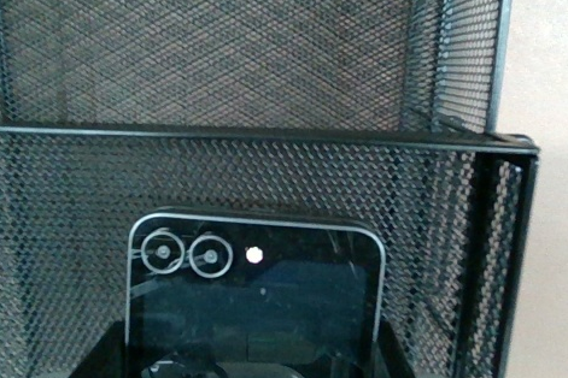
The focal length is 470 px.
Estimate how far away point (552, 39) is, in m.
0.270
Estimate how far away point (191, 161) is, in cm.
27.8
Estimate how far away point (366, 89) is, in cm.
27.6
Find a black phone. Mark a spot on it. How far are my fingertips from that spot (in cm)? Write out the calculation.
Where the fingertips would meet: at (255, 340), depth ~ 16.4 cm
Black phone: at (252, 319), depth ~ 13.6 cm
Forward = object depth - fingertip depth = 13.6 - 16.4 = -2.8 cm
Right of the fingertips ~ 0.1 cm
Down from the fingertips ~ -1.6 cm
Straight-line distance = sqrt(forward**2 + right**2 + down**2) = sqrt((-2.8)**2 + 0.1**2 + (-1.6)**2) = 3.2 cm
